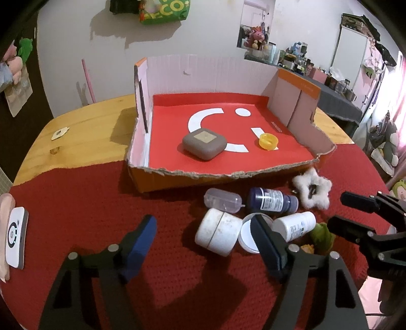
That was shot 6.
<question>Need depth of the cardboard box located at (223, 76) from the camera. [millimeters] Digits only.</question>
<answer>262</answer>
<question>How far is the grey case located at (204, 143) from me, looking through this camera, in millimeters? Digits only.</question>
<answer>184</answer>
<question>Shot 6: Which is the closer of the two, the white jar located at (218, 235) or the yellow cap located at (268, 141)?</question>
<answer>white jar</answer>
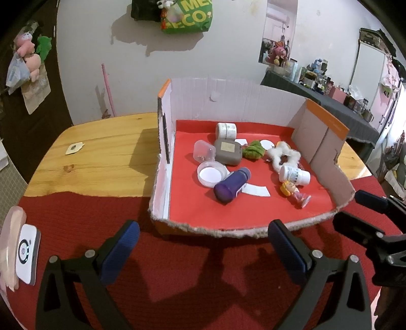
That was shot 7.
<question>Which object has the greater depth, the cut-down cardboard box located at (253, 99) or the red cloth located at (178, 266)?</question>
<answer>cut-down cardboard box</answer>
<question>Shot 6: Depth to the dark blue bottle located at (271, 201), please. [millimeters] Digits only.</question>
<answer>141</answer>
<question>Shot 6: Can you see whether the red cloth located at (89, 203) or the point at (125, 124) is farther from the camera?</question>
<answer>point at (125, 124)</answer>
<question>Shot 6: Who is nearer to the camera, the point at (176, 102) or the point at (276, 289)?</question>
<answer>point at (276, 289)</answer>
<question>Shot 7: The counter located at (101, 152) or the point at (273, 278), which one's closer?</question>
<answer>point at (273, 278)</answer>
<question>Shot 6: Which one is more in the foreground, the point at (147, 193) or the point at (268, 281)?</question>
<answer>point at (268, 281)</answer>
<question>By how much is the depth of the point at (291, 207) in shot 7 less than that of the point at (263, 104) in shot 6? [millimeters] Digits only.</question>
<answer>132</answer>
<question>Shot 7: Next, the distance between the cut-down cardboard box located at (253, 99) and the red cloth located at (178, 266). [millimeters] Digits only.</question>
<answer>287</answer>
